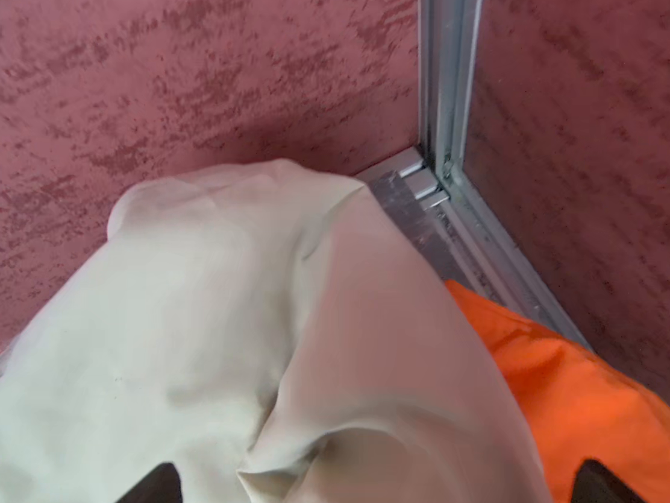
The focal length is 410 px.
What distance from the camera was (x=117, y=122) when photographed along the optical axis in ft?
0.88

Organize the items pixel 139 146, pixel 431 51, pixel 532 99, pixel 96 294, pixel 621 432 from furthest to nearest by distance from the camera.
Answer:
pixel 431 51 → pixel 139 146 → pixel 532 99 → pixel 96 294 → pixel 621 432

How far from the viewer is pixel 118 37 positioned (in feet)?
0.76

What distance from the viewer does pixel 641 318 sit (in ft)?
0.82

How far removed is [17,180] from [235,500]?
8.88 inches

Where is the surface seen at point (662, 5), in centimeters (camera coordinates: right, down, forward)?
(13.9, -9.7, 16.0)

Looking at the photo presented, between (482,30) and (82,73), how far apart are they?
0.839 feet

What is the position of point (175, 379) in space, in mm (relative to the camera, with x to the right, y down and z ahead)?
(-74, 57, 198)

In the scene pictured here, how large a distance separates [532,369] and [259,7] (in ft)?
0.79

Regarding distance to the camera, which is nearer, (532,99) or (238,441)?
(238,441)

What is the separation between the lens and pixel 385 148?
15.63 inches

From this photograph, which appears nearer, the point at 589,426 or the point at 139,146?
the point at 589,426

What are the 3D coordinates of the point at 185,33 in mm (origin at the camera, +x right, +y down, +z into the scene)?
(-85, -118, 245)

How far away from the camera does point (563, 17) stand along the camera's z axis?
21.2 cm

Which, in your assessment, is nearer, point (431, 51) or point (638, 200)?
point (638, 200)

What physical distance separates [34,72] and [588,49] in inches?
11.56

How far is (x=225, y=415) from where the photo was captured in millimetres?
199

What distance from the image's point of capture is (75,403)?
20.4 centimetres

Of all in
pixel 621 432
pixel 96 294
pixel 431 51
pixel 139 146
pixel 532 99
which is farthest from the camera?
pixel 431 51

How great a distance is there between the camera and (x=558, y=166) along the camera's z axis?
0.27 meters

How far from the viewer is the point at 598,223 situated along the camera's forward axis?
0.25 metres

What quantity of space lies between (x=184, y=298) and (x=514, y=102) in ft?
0.83

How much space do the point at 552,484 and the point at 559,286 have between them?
20.9cm
